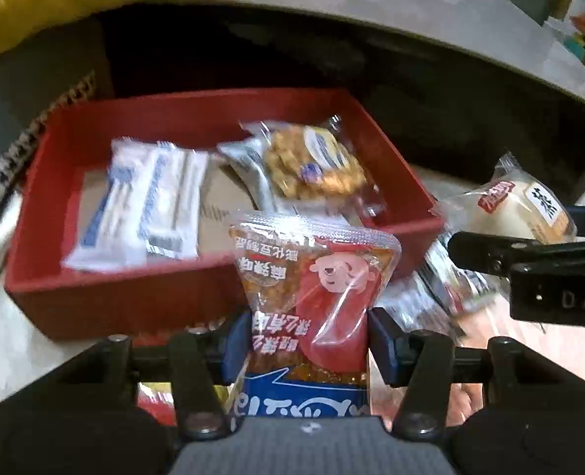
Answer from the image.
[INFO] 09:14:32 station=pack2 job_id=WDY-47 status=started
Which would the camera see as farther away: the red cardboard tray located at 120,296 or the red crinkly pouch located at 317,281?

The red cardboard tray

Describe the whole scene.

A black gripper is at the bottom of the view, with a shiny wrapped packet between its fingers. Behind it is a box holding a few items in clear wrapping, and more wrapped packets lie around it.

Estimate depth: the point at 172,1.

27 centimetres

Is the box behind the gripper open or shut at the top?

It is open at the top.

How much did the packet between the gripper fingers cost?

The photo doesn't show a price, so I can't tell what it cost.

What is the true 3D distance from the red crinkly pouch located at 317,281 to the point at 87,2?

27 centimetres

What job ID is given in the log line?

WDY-47

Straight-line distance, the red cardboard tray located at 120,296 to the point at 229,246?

11 centimetres

